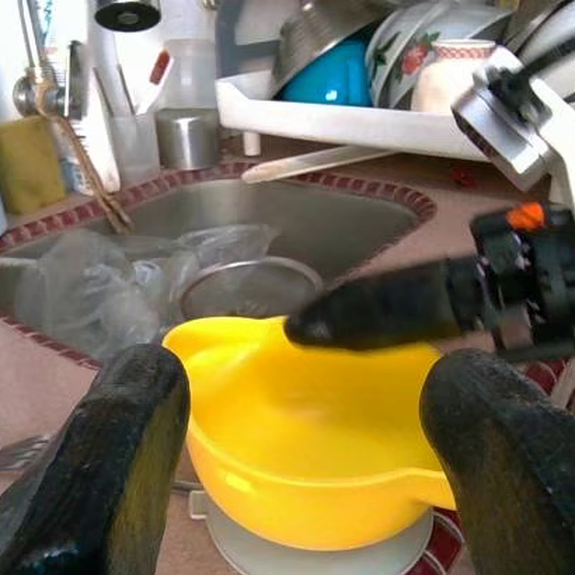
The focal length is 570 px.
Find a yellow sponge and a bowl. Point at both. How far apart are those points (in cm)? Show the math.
Yellow sponge: at (21, 146), depth ≈ 58.3 cm
Bowl: at (401, 48), depth ≈ 64.1 cm
Offset in the image plane ≈ 42.7 cm
Depth offset = 64.1 - 58.3 = 5.8 cm
Straight-line distance = sqrt(offset in the image plane^2 + depth offset^2) = sqrt(42.7^2 + 5.8^2) = 43.1 cm
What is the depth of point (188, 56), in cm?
69.7
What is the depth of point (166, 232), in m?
0.691
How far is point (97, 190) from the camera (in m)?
0.626
